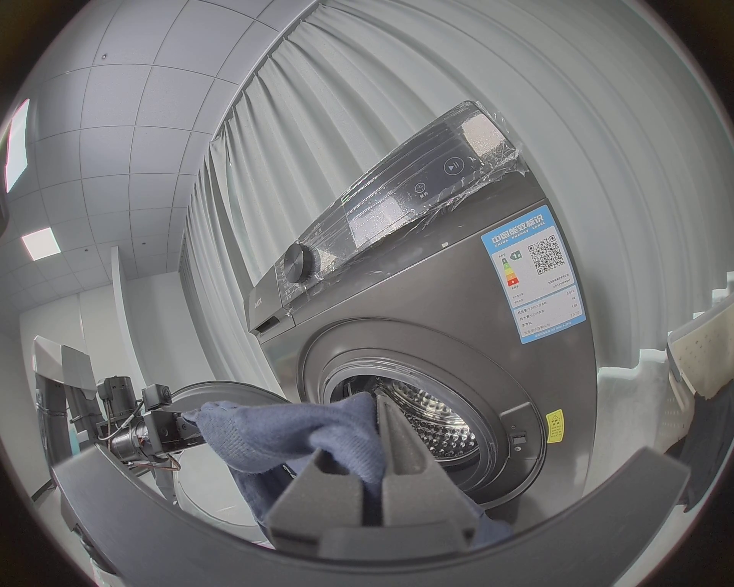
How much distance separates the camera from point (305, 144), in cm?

95.9 centimetres

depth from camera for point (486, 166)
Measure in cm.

13.6 centimetres

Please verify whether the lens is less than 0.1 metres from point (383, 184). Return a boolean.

false

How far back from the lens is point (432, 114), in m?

0.587 metres

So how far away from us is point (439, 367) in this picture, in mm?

223 millimetres

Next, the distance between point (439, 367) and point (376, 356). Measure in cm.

8.9 centimetres

